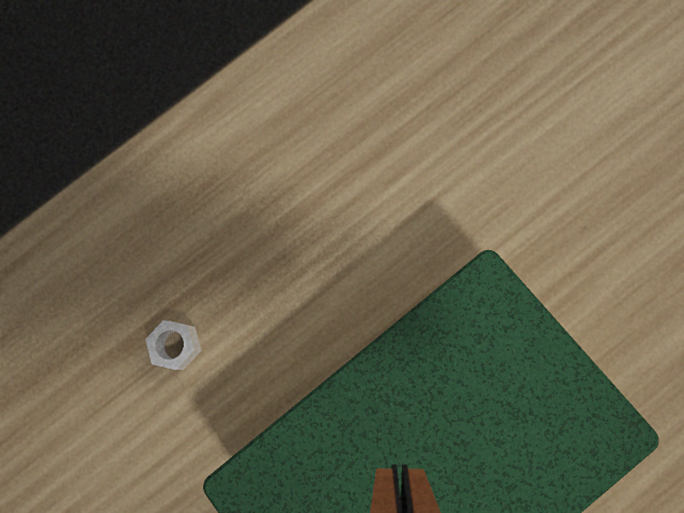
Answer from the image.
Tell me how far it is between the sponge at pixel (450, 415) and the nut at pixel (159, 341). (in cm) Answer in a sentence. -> They're about 10.9 cm apart.
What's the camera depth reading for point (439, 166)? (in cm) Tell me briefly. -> Somewhere near 22.3 cm.
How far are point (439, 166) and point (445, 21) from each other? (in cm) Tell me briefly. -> About 5.9 cm, straight-line.
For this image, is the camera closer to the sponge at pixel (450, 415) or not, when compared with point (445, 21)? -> yes
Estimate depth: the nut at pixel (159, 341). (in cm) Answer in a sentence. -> It's roughly 21.5 cm from the lens.
